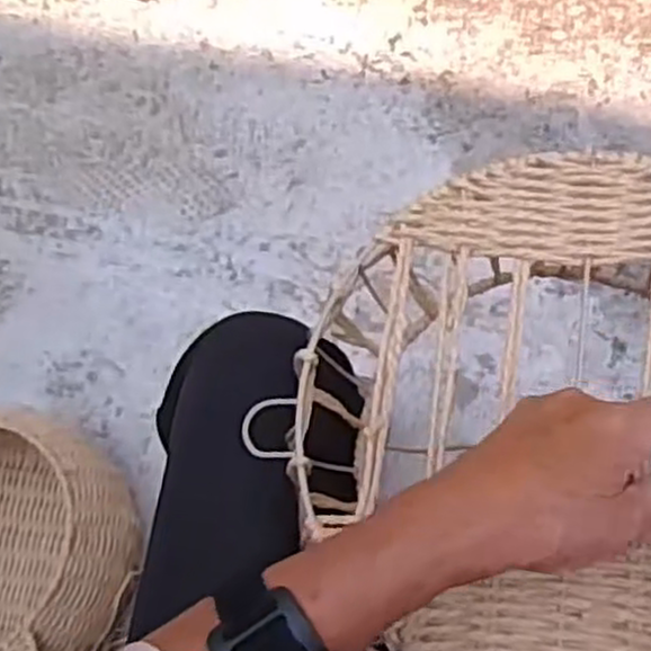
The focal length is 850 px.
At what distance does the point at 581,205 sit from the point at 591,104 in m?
0.885

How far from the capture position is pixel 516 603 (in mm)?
389

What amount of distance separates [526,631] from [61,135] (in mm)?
1137

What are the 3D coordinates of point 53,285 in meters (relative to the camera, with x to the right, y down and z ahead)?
(-0.362, -0.049, 1.170)

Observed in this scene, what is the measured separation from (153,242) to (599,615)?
91.1cm

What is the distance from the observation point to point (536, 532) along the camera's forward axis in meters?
0.315

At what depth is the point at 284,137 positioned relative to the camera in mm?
1274

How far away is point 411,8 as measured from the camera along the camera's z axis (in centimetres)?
140.5

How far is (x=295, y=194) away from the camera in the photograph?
1217mm

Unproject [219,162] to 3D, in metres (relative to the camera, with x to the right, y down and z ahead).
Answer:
(-0.150, -0.227, 1.262)

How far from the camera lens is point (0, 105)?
1384mm

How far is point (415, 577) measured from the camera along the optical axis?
12.08 inches

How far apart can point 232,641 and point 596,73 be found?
1184 millimetres

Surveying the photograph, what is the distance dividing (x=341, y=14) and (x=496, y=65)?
268 millimetres

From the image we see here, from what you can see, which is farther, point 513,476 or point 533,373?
point 533,373

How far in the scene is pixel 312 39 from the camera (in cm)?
138.4

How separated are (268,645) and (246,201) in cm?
96.6

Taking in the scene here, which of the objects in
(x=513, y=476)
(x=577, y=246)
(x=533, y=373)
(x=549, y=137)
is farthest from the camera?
(x=549, y=137)

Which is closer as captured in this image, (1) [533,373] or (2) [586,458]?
(2) [586,458]

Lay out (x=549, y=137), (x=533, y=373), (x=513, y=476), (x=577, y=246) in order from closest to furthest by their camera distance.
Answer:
(x=513, y=476) → (x=577, y=246) → (x=533, y=373) → (x=549, y=137)

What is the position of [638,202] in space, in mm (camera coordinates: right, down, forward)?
(163, -63, 446)

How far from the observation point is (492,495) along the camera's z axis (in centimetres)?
31.7

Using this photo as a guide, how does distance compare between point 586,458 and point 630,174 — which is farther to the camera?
point 630,174
